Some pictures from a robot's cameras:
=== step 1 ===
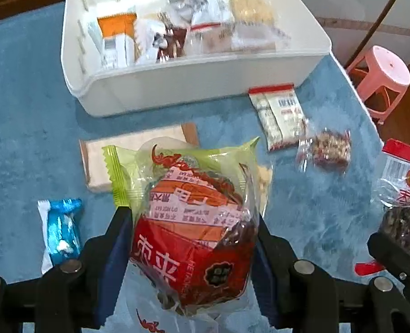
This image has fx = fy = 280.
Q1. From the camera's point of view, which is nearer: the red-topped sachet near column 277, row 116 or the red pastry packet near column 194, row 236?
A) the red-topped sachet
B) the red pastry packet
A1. B

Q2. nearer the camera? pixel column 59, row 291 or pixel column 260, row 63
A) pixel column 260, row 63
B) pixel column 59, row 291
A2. B

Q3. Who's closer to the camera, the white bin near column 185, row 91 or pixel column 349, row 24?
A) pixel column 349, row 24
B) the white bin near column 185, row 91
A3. B

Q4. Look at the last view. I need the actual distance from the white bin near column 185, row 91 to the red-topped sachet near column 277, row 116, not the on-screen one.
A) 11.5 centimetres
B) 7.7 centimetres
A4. A

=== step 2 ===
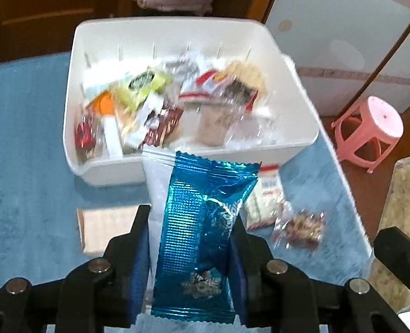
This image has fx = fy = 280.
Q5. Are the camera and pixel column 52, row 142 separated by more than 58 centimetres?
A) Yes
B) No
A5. B

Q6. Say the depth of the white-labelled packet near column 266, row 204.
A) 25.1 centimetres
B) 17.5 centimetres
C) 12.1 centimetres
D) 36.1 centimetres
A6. D

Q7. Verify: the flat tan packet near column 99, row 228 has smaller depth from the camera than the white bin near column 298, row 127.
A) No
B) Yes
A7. B

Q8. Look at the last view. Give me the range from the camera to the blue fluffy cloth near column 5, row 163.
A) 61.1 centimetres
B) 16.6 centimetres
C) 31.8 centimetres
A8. C

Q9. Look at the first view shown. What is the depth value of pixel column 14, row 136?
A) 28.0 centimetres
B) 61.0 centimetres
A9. A

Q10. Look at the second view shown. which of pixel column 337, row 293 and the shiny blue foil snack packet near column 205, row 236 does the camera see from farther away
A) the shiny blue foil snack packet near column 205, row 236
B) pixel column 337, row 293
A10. A

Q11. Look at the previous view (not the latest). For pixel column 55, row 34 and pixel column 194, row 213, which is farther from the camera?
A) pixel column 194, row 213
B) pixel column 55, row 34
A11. B

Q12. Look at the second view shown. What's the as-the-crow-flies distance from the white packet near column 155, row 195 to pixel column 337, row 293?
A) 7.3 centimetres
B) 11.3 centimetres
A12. A

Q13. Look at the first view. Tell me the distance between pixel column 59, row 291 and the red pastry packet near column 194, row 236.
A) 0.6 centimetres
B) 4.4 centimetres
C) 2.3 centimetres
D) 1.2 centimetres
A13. B

